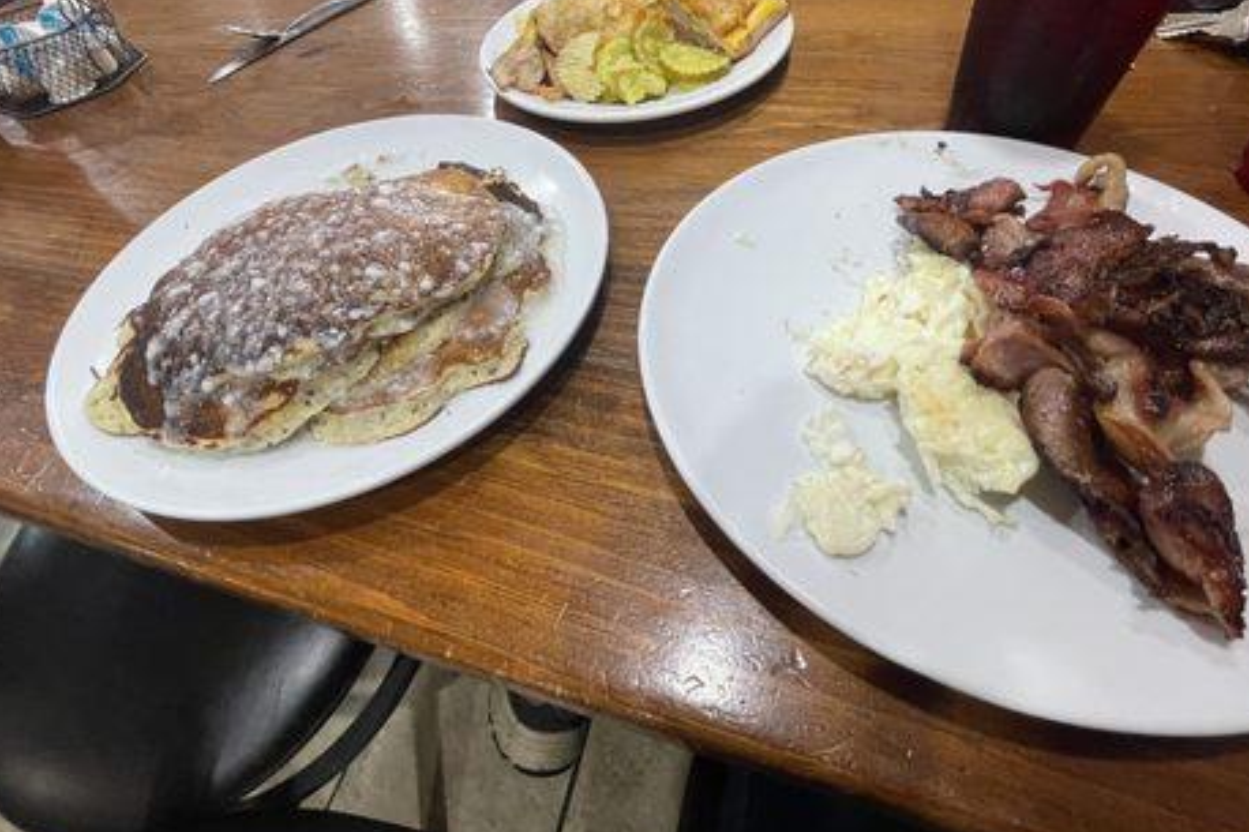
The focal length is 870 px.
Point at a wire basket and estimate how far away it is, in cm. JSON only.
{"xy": [53, 53], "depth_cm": 54.7}
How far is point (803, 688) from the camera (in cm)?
25.5
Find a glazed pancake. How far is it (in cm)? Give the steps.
Pixel: (295, 309)
Edges: (94, 418), (492, 195)
Span in pixels = sqrt((492 - 94)**2 + (418 - 195)**2) = 456 px
Physical span ~ 17.5 cm
Depth = focal length * physical span / span in pixels = 870 * 17.5 / 456 = 33.4 cm
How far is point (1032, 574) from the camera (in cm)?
25.6
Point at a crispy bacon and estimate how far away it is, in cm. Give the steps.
Pixel: (1127, 364)
Edges: (1013, 184), (1242, 631)
Span in pixels = sqrt((1242 - 1013)**2 + (631 - 184)**2) = 502 px
Physical span ~ 16.1 cm
Depth = focal length * physical span / span in pixels = 870 * 16.1 / 502 = 27.9 cm
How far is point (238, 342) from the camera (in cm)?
32.1
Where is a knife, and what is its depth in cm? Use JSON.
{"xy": [301, 28], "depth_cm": 58.5}
